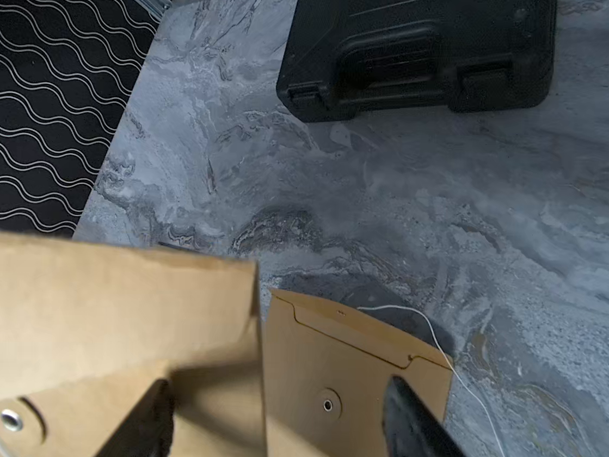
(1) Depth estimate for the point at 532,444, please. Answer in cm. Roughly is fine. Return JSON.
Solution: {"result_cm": 26}
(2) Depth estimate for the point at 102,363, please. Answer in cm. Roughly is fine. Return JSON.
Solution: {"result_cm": 9}
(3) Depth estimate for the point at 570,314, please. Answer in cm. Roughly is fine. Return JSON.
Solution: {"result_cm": 27}
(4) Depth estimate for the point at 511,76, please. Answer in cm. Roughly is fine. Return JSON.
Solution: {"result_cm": 27}
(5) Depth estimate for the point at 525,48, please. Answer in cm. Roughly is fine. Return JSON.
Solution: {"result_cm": 26}
